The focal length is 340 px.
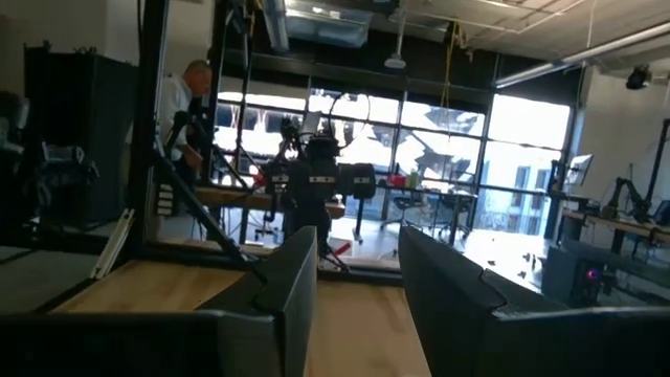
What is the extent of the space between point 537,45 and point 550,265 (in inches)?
113.40

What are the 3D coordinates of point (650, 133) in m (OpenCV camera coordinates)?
(3.944, -0.657, 4.185)

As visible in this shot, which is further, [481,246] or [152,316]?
[481,246]

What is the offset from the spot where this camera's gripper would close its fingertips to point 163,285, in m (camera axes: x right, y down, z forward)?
(-0.316, 0.160, 0.506)

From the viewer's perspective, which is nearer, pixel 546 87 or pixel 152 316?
pixel 152 316

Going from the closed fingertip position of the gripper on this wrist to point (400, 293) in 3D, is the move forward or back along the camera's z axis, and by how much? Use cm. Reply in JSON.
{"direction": "forward", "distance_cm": 61.9}

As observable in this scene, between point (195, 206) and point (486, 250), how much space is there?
13.144 ft

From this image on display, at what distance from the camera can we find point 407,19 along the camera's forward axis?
14.075ft

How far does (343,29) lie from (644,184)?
414.2 centimetres

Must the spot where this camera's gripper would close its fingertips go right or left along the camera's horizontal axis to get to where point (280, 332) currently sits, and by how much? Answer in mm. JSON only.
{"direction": "left", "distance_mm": 19}

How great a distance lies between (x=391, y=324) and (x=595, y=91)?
5.520 m

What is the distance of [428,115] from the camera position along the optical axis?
15.664 ft

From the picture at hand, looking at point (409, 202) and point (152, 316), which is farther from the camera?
point (409, 202)

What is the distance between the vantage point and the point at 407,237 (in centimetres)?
10.0

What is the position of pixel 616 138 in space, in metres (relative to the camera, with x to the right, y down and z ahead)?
(3.693, -0.622, 4.392)

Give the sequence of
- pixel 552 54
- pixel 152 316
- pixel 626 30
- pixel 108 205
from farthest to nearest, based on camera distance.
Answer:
1. pixel 552 54
2. pixel 626 30
3. pixel 108 205
4. pixel 152 316

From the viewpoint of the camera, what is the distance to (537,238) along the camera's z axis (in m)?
4.548

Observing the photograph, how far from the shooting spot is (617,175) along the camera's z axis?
430.8 cm

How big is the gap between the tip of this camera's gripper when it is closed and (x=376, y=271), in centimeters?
72.7

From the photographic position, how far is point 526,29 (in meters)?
4.132

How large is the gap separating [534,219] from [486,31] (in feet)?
8.686

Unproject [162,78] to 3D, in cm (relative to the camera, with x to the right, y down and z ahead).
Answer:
(-36.0, -23.0, 72.0)

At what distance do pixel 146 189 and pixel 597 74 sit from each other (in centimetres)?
578.2

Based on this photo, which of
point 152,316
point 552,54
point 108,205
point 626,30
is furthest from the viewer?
point 552,54

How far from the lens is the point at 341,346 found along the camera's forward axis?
1.640ft

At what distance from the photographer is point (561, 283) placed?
10.487 feet

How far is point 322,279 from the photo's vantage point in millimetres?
749
